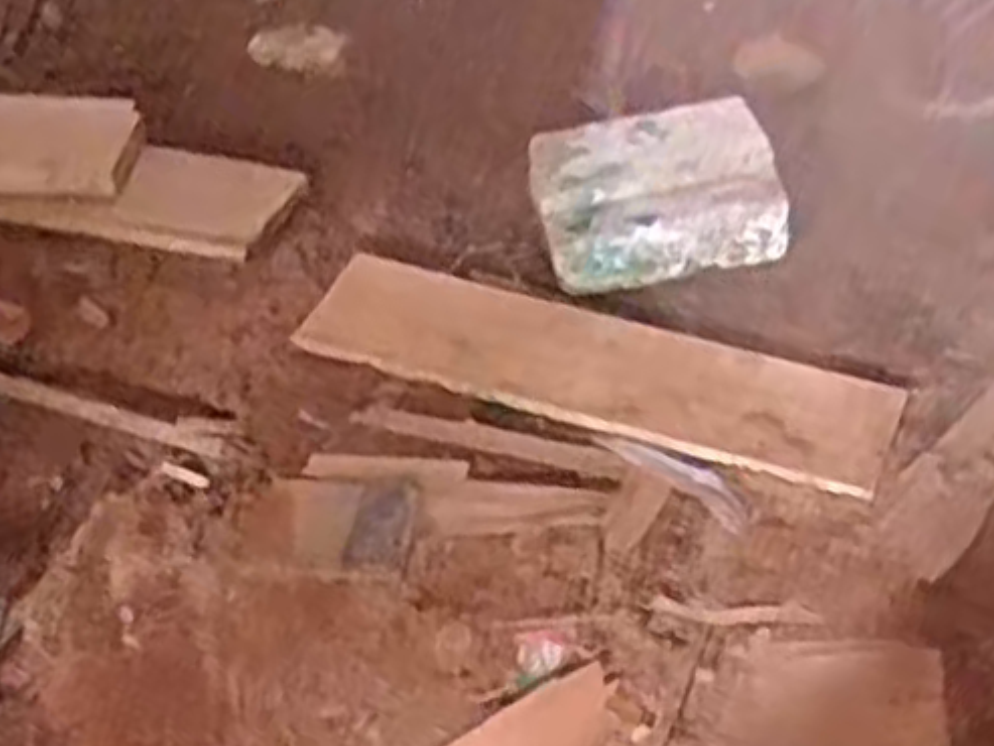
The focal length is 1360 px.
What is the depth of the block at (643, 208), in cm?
98.8
